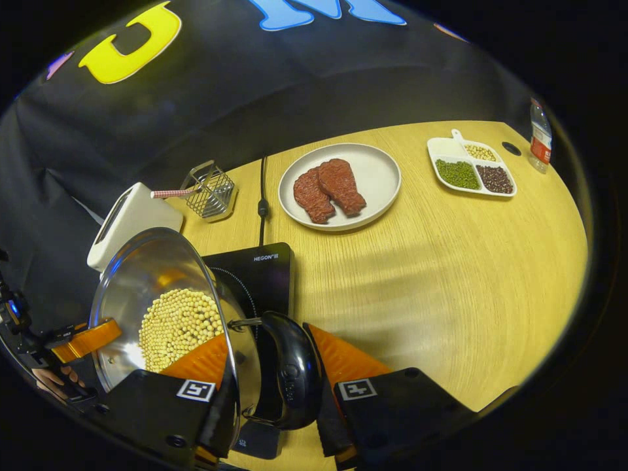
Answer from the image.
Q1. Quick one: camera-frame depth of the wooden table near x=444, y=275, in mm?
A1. Looks like 217 mm.

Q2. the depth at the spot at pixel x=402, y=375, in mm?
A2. I'd say 64 mm.

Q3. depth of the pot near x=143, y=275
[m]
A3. The pot near x=143, y=275 sits about 0.18 m away.

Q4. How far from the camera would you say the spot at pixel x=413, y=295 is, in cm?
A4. Estimated at 22 cm.

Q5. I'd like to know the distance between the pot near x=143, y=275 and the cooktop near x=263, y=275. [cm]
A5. I'd say 15 cm.

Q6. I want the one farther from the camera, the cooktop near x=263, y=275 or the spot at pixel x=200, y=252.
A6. the spot at pixel x=200, y=252

